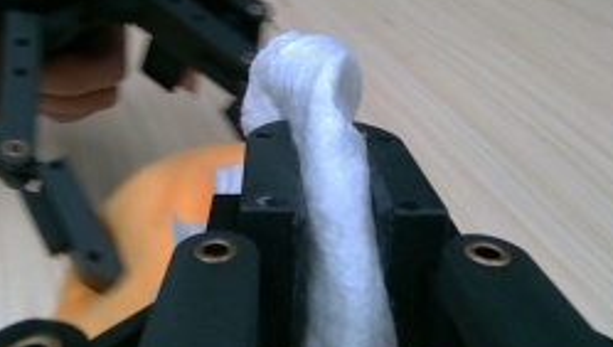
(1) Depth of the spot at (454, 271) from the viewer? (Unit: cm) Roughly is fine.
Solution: approx. 7 cm
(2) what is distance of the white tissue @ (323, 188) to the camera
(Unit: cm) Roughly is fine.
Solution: approx. 9 cm
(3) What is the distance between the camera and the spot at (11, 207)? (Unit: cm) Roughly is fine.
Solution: approx. 26 cm
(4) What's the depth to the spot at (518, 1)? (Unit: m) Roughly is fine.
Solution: approx. 0.44 m
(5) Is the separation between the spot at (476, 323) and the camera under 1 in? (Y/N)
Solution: N
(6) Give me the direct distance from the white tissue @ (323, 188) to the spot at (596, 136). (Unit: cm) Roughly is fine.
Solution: approx. 28 cm
